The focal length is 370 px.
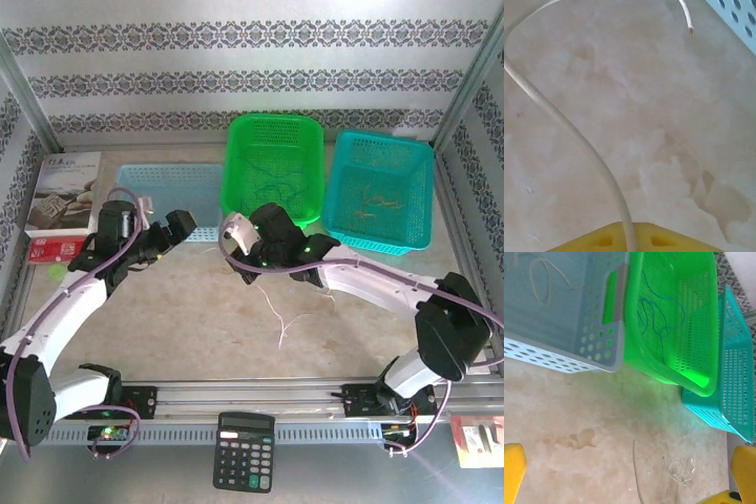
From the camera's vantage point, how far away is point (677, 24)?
0.935 ft

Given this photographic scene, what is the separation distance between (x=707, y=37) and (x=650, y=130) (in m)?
0.085

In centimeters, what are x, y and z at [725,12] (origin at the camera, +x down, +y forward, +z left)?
(-8.2, 26.4, -6.9)

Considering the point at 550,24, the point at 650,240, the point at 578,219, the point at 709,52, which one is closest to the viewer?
the point at 650,240

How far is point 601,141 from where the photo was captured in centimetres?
26.3

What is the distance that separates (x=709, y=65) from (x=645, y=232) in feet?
0.673

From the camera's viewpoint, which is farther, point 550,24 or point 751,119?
point 550,24

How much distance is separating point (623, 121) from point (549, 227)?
0.087m

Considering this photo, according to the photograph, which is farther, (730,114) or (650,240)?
(730,114)

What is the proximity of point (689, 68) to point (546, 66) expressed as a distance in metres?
0.110

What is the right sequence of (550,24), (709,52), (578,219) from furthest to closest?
(550,24), (709,52), (578,219)

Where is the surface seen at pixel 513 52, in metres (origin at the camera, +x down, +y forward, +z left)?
(-0.059, 0.295, 0.093)

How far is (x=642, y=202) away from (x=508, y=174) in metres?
0.096

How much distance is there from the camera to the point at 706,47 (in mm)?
276

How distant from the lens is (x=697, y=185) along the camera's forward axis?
245 mm

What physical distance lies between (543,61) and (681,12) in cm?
11.5

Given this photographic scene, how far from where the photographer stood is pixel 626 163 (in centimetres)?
25.6

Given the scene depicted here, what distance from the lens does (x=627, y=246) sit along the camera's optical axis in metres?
0.078

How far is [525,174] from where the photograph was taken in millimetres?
262

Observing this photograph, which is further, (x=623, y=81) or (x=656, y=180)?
(x=623, y=81)

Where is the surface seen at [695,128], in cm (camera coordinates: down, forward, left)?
(0.2, 25.7, -4.5)

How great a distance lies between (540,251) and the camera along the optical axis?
244 mm

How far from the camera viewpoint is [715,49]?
0.901 ft
